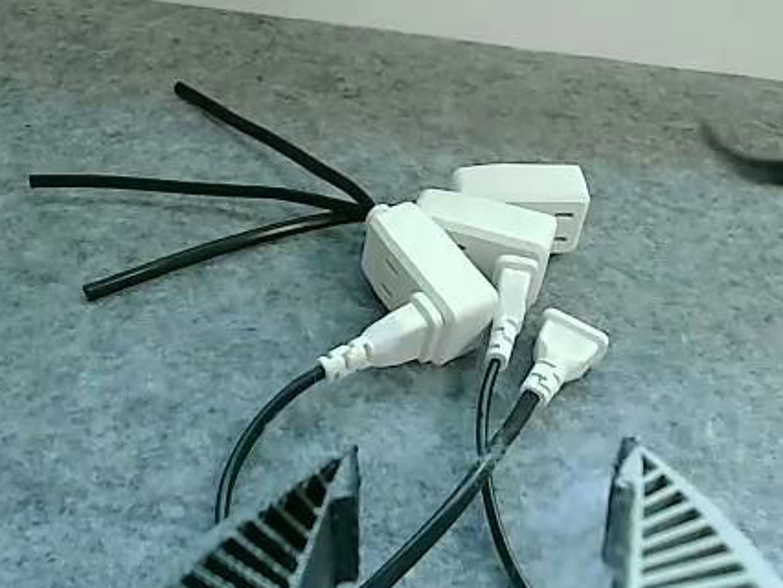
(1) Tell me if the plug @ x=572, y=346 would slide into a 8 mm opening without touching the sides.
a) Yes b) No
Solution: b
